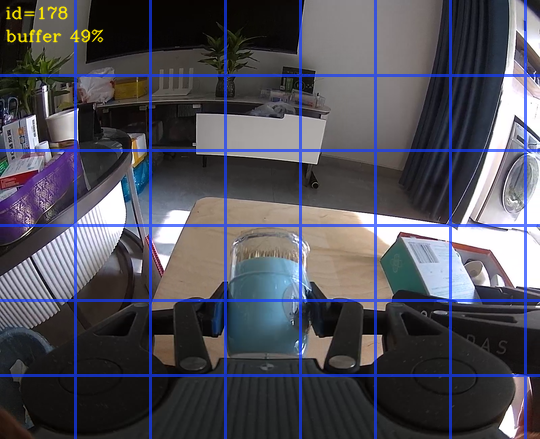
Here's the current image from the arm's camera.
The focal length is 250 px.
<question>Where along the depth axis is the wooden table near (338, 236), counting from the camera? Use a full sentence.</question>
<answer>The range from the camera to the wooden table near (338, 236) is 39.4cm.</answer>
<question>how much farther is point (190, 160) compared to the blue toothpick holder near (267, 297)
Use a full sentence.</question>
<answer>The depth offset of point (190, 160) relative to the blue toothpick holder near (267, 297) is 134.6cm.</answer>
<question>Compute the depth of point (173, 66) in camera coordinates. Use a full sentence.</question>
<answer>The distance between the camera and point (173, 66) comes out to 116.8cm.</answer>
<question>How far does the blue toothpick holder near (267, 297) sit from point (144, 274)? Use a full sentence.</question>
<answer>The real-world distance between point (144, 274) and the blue toothpick holder near (267, 297) is approximately 64.6cm.</answer>
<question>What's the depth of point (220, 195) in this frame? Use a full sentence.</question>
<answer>Point (220, 195) has a depth from the camera of 119.4cm.</answer>
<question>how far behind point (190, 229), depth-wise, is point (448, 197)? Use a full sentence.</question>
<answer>From the camera, point (448, 197) is more distant than point (190, 229) by 73.4cm.</answer>
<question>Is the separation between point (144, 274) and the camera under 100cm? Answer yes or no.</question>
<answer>yes</answer>
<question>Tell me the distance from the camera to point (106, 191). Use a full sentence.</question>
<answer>The depth of point (106, 191) is 37.1cm.</answer>
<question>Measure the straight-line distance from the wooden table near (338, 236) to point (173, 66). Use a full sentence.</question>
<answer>The distance of the wooden table near (338, 236) from point (173, 66) is about 141.4cm.</answer>
